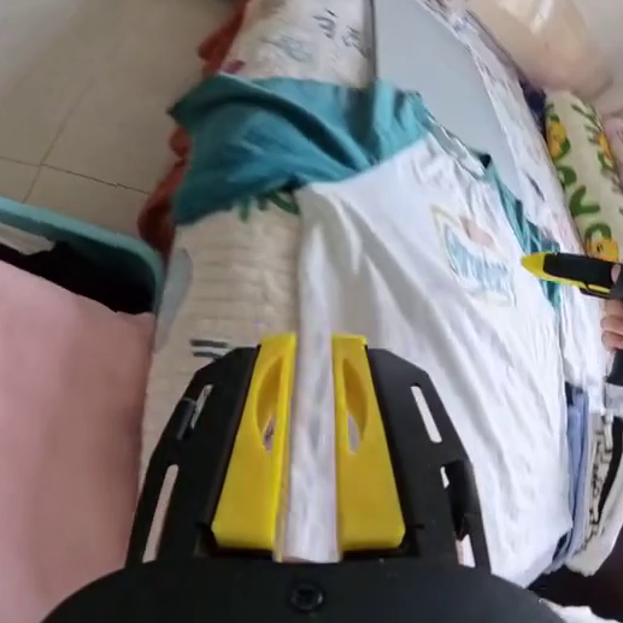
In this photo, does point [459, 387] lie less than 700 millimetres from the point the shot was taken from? yes
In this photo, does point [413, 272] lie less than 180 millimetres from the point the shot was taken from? no
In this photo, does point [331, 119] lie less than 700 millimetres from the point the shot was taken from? yes
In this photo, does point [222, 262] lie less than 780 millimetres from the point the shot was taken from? yes
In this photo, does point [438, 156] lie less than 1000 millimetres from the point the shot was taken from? yes
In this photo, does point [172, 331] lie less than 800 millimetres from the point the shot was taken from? yes
